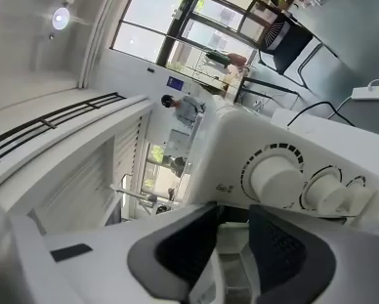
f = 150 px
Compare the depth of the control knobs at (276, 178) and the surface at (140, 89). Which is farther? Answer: surface at (140, 89)
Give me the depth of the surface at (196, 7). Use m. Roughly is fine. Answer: 3.3
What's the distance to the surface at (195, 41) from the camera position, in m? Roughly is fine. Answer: 3.8
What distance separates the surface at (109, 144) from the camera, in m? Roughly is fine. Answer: 3.2
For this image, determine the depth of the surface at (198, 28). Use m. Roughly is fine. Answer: 3.6
